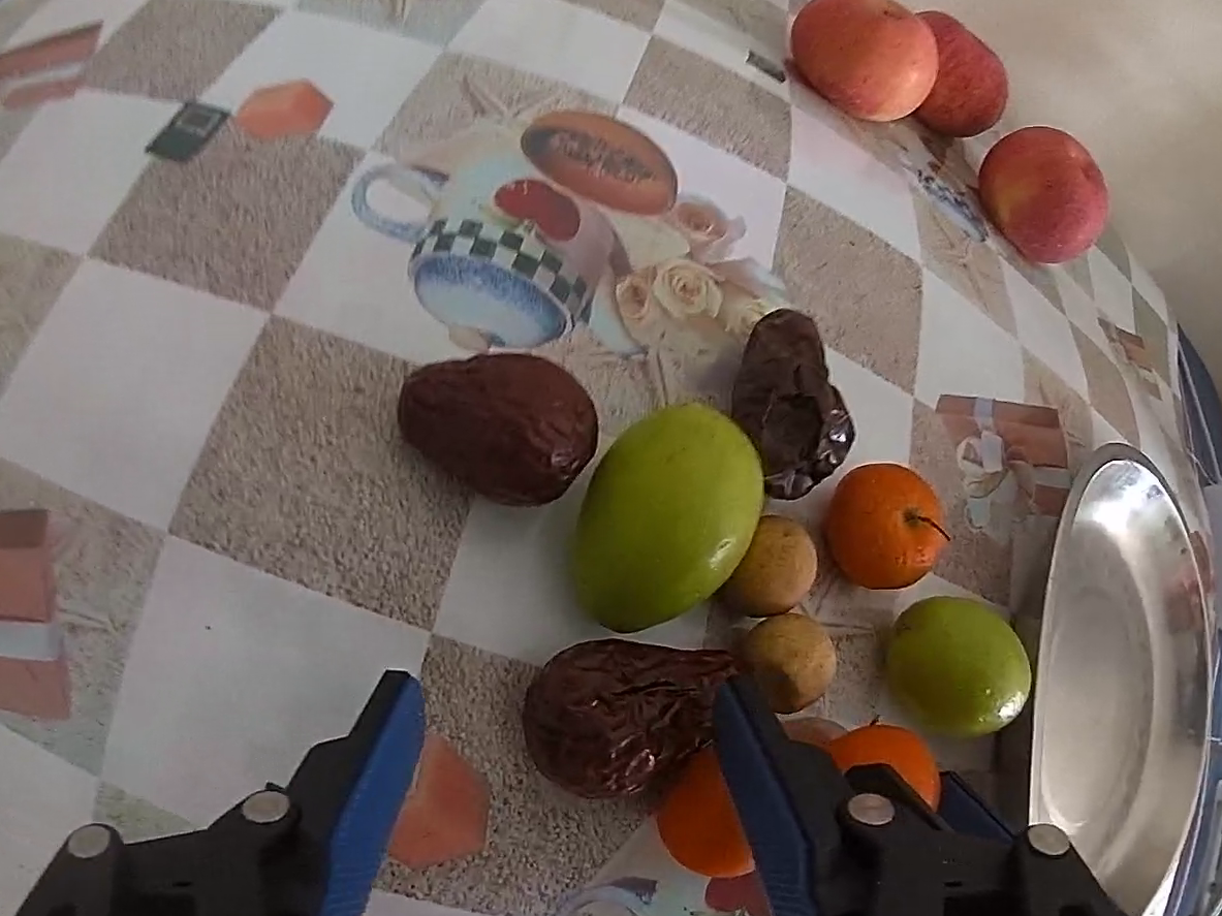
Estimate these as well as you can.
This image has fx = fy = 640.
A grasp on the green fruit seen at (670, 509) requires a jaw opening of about 3.8 cm.
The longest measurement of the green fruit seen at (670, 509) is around 5.5 cm.
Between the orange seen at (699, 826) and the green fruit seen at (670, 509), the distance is 6.9 cm.
